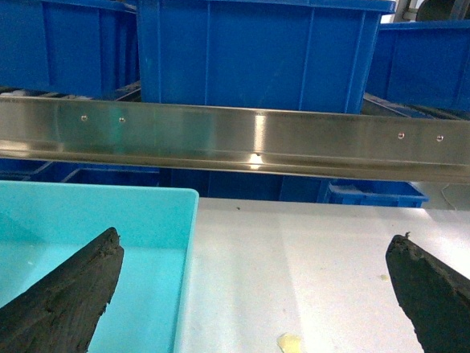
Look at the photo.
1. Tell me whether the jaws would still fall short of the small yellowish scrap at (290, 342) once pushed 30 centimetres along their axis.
no
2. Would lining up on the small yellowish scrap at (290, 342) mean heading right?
yes
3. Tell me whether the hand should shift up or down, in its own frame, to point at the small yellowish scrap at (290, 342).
down
